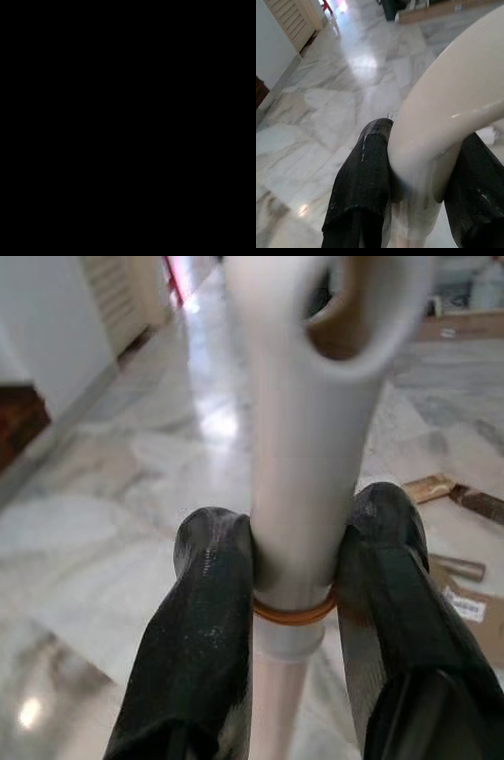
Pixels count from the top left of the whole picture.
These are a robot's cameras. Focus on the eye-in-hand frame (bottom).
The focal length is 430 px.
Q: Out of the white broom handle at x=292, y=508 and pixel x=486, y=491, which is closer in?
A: white broom handle at x=292, y=508
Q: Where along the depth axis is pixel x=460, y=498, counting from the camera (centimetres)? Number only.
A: 112.5
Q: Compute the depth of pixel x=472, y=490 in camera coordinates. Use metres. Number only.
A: 1.121
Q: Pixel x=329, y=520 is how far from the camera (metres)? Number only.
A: 0.084
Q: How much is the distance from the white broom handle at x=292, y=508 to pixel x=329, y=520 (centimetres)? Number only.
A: 0.9
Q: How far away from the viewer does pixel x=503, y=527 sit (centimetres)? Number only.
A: 105.8
